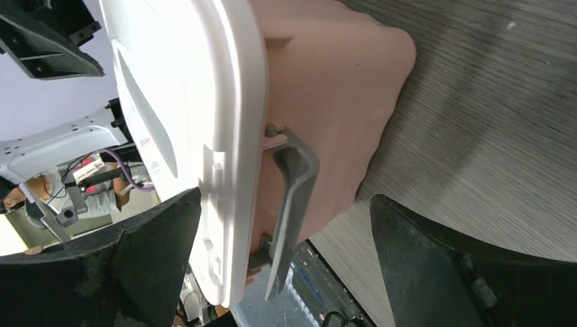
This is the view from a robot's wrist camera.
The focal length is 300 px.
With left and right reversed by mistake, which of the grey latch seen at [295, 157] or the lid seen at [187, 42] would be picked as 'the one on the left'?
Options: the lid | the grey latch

the grey latch

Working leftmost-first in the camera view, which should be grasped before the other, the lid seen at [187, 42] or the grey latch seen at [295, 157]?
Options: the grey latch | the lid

the lid

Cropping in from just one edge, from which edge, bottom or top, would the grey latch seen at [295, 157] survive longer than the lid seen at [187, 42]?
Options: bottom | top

top

